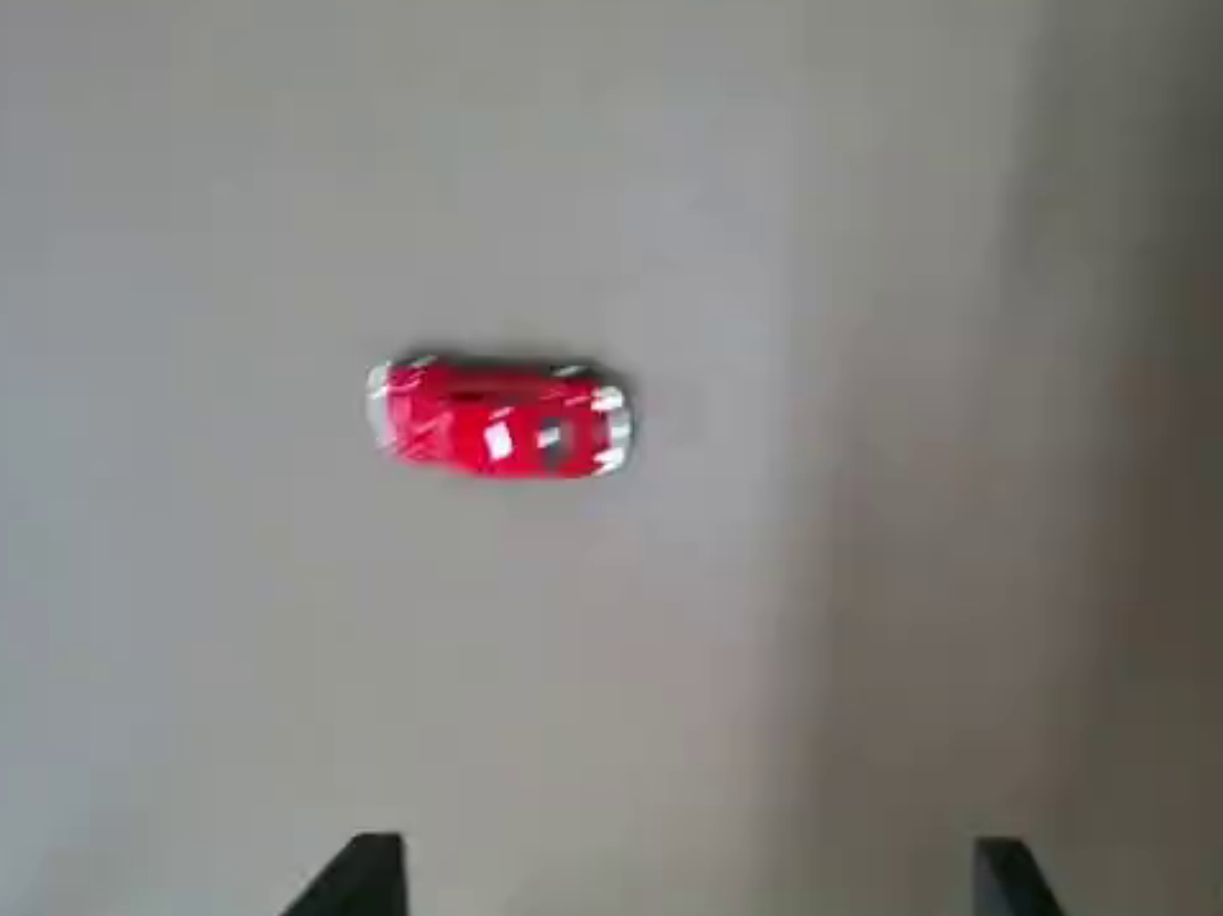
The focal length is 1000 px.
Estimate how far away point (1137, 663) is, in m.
0.451
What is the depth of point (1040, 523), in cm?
43.0
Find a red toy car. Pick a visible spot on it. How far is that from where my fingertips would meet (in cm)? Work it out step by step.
Where the fingertips would meet: pixel (696, 855), depth ≈ 15.6 cm
Red toy car: pixel (441, 410), depth ≈ 42.8 cm
Forward = object depth - fingertip depth = 42.8 - 15.6 = 27.2 cm
Right of the fingertips ≈ -12.4 cm
Down from the fingertips ≈ -10.4 cm
Distance = sqrt(forward^2 + right^2 + down^2) = sqrt(27.2^2 + (-12.4)^2 + (-10.4)^2) = 31.7 cm
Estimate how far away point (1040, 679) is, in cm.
46.3
